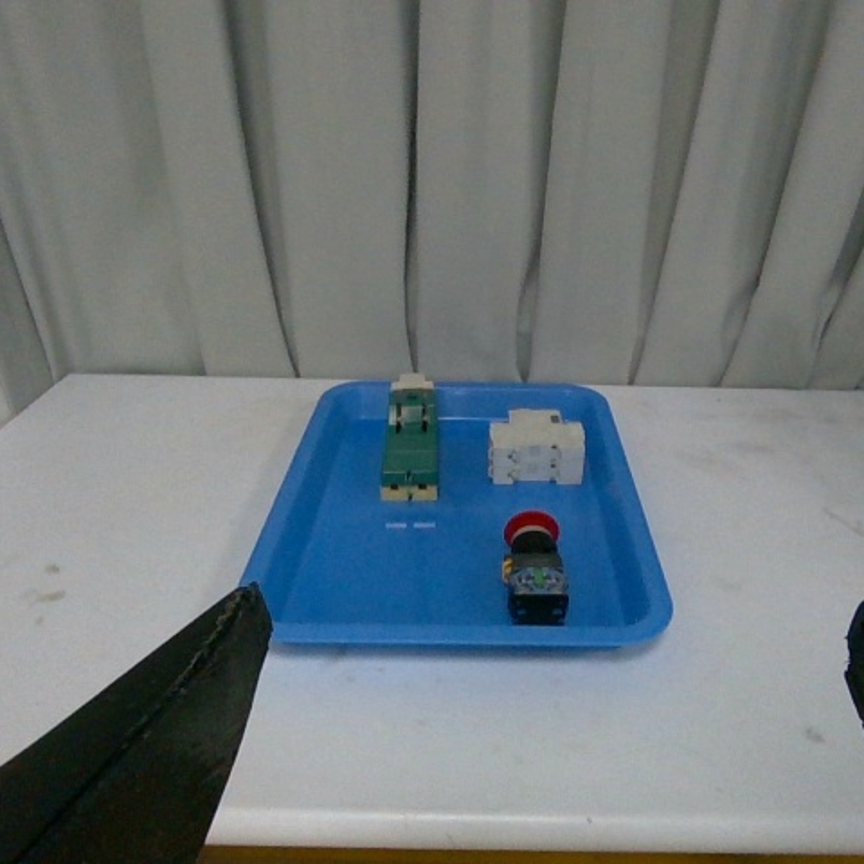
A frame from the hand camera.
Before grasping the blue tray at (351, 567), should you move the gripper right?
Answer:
Nope
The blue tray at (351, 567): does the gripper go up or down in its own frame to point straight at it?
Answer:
Down
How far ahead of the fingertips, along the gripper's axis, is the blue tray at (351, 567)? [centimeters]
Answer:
Approximately 30.9 centimeters
